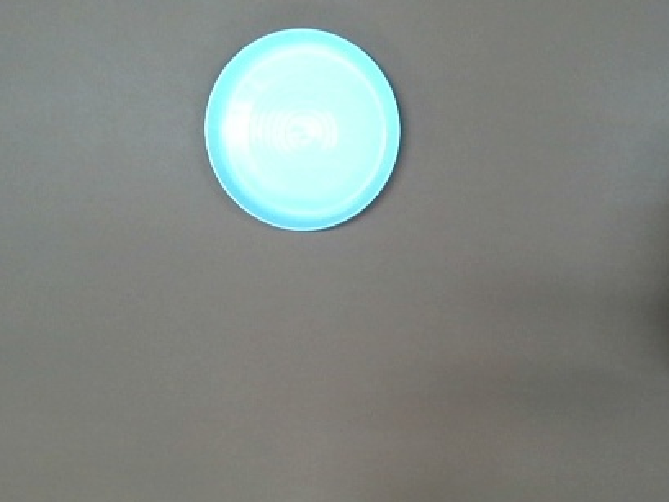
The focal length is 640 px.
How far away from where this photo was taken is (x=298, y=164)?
2.047 feet

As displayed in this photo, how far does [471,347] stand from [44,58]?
50.6 centimetres

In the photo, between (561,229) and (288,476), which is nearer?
(561,229)

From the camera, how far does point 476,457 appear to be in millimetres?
647

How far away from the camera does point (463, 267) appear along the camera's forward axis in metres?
0.628

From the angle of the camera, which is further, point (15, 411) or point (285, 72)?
point (15, 411)

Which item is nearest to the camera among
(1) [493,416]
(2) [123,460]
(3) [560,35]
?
(3) [560,35]

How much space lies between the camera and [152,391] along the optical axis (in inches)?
26.42

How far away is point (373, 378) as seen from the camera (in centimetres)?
64.8

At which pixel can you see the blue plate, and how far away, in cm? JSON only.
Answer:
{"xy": [305, 126], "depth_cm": 61.8}

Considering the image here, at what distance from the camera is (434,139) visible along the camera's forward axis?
61.9 cm

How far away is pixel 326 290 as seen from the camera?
643 mm

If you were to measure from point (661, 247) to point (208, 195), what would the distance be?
451 millimetres

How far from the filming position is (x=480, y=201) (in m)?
0.621

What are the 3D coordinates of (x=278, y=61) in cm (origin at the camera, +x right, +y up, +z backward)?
(-5.1, 17.6, -61.4)

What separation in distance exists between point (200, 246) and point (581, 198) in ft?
1.248

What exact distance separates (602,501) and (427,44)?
50.2 cm

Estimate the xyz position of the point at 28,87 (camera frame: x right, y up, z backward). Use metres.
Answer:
(-0.297, 0.158, -0.650)
